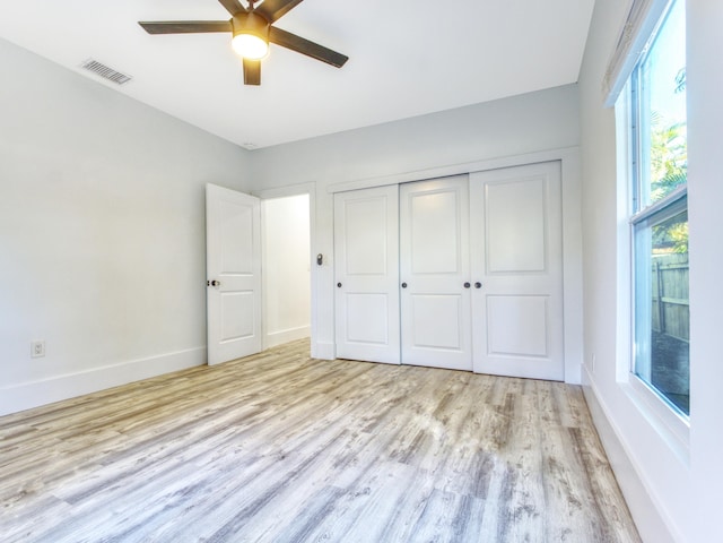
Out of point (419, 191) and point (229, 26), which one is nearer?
point (229, 26)

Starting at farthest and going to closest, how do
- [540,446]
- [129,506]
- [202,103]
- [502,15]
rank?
[202,103] > [502,15] > [540,446] > [129,506]

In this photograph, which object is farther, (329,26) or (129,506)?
(329,26)

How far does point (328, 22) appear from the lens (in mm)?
2342

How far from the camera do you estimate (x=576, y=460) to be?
1740 mm

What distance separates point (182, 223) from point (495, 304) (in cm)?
330

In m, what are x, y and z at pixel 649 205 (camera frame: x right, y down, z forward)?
(1.17, -0.27, 1.42)

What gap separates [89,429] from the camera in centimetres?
219

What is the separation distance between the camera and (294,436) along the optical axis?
6.77ft

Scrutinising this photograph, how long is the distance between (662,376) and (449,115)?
9.77ft

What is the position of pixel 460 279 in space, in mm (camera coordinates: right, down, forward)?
(987, 85, 3508)

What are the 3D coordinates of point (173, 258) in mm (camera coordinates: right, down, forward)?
(-1944, -134, 3631)

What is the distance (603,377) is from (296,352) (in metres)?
3.30

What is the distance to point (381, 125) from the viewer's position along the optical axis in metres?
3.85

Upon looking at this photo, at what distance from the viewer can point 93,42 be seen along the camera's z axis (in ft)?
8.23

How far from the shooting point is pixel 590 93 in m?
2.40

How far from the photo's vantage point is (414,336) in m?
3.74

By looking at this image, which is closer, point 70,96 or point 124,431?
point 124,431

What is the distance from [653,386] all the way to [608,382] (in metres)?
0.57

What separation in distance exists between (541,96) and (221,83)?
2.84m

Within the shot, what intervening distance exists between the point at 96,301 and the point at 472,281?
336 cm

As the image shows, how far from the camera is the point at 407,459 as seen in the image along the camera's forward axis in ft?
5.83

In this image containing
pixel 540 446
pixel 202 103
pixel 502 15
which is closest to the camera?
pixel 540 446
